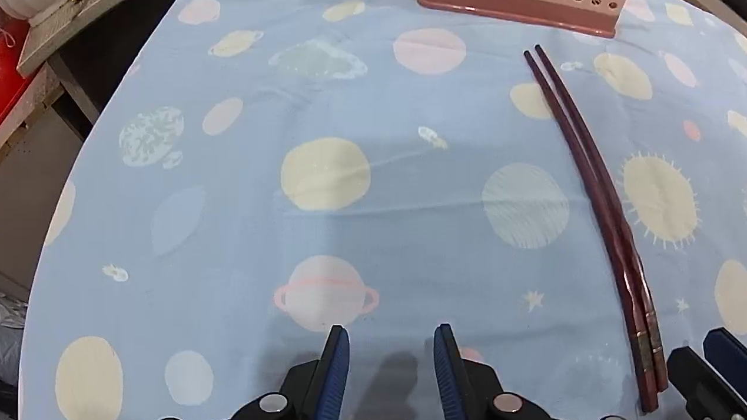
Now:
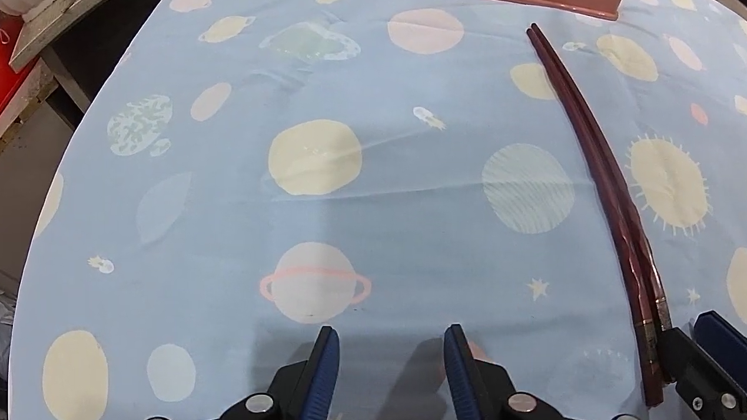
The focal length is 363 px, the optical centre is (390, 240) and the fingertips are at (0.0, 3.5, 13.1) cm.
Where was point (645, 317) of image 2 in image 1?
[639, 329]
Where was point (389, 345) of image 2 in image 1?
[396, 351]
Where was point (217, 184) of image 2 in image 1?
[230, 198]
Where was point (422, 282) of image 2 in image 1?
[426, 293]
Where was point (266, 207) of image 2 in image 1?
[278, 221]
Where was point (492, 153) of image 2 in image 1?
[492, 172]
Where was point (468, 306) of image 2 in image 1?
[468, 316]
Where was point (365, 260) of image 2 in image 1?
[371, 272]
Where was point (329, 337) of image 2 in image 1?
[340, 336]
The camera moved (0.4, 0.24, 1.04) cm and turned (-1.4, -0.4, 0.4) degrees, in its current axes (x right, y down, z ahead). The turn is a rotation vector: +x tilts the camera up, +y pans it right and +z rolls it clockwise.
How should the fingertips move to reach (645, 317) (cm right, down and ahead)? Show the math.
Match in image 1: (639, 329)
Lens distortion: too large to triangulate
Depth ≈ 13.1 cm
Right of the camera ≈ 11.5 cm
Down from the camera ≈ 3.5 cm
From the fingertips = (right, down, depth) − fingertips = (11.5, 3.5, 13.1) − (0.0, 3.5, 13.1) = (11.5, 0.0, 0.0) cm
Would the fingertips close on that exact spot? no
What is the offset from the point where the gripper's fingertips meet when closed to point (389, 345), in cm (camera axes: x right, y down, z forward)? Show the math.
Match in image 1: (396, 351)
Lens distortion: small
With the camera's turn undone = (396, 351) rotated by (1.4, 0.4, -0.4) degrees = (399, 341)
Disparity in x = 399 − 389 = 10 px
Pixels from centre = 399 − 390 = 9 px
Depth = (focal length × move right − pixels from centre × move ahead) ÷ disparity = (363 × 0.4 − 9 × 1.04) ÷ 10 = (145.2 − 9.36) ÷ 10 = 135.84 ÷ 10 = 13.6 cm
Right of the camera ≈ 0.0 cm
Down from the camera ≈ 4.1 cm
From the fingertips = (right, down, depth) − fingertips = (0.0, 4.1, 13.6) − (0.0, 3.5, 13.1) = (0.0, 0.6, 0.5) cm
Would the fingertips close on that exact spot? yes
